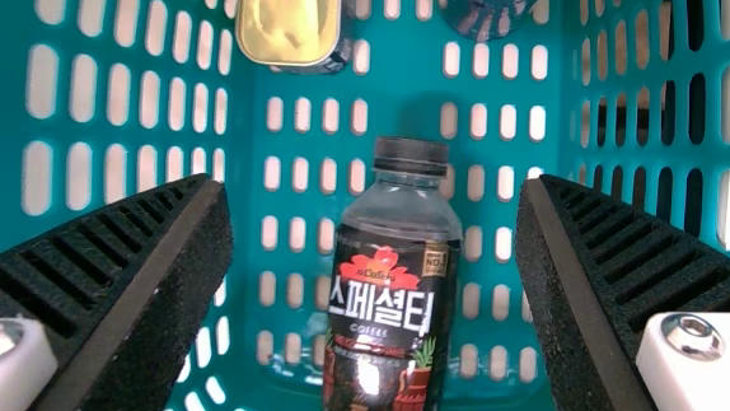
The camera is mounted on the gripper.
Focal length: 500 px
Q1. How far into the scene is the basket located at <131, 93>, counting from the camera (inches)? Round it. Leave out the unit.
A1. 8

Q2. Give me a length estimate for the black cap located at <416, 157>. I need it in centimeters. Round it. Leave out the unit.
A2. 4

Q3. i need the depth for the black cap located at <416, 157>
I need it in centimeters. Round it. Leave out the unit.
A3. 25

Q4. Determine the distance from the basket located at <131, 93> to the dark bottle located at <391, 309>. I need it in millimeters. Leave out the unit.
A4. 153

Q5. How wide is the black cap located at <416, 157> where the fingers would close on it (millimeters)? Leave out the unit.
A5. 17

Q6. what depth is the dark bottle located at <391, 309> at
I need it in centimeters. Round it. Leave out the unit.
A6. 24

